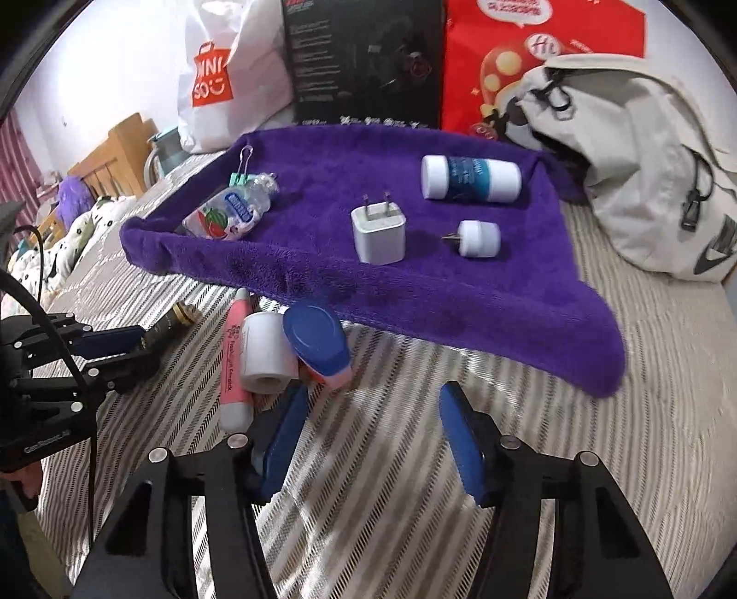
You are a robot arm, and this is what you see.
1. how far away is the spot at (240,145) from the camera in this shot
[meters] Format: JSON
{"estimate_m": 0.266}
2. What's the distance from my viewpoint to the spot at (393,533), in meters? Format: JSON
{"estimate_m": 0.091}
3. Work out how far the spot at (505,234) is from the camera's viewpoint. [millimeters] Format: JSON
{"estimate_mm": 185}
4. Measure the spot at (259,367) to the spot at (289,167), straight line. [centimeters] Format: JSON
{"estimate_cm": 24.2}
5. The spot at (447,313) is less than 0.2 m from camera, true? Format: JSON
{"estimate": true}
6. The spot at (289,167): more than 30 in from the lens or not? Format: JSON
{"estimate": false}
